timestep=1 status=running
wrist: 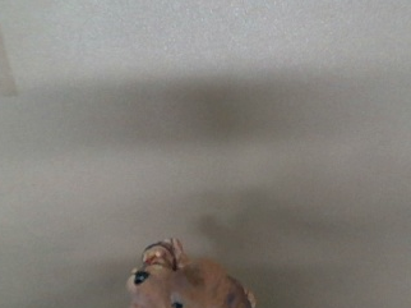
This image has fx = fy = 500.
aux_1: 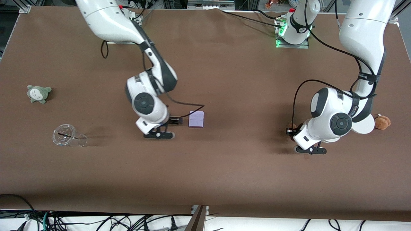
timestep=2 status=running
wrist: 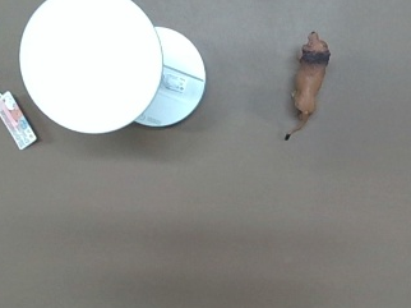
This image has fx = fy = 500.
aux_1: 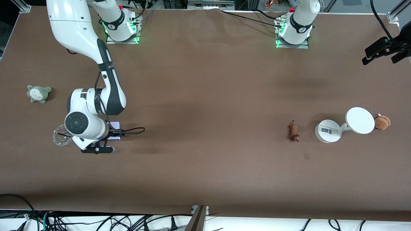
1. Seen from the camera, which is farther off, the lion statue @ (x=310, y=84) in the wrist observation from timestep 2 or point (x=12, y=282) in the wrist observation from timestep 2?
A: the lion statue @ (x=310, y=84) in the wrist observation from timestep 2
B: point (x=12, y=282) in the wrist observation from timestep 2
B
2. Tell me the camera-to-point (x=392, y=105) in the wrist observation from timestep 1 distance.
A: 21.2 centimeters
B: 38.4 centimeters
A
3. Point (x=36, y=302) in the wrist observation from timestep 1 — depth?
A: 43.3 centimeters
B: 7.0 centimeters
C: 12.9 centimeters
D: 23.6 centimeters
D
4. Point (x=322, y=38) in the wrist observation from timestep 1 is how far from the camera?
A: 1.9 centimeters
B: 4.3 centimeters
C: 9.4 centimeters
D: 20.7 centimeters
D
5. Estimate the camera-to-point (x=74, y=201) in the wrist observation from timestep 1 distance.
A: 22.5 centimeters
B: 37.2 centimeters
A
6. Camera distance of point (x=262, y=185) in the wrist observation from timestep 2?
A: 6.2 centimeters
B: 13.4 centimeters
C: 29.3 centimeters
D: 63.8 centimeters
D
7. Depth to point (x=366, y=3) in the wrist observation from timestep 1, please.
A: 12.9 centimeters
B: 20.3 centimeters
B
